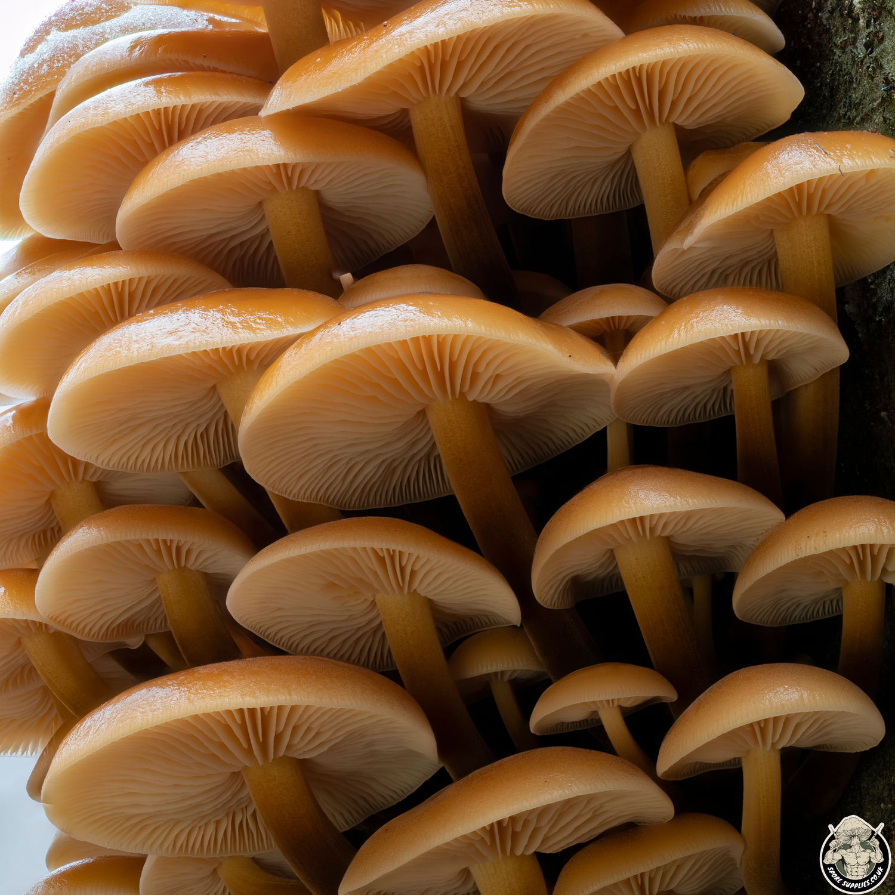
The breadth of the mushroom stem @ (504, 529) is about 8 mm.
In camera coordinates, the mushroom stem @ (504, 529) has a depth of 165 mm.
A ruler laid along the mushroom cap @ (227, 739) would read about 47 mm.
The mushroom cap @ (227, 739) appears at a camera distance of 147 mm.
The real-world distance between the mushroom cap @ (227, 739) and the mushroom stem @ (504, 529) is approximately 45 mm.
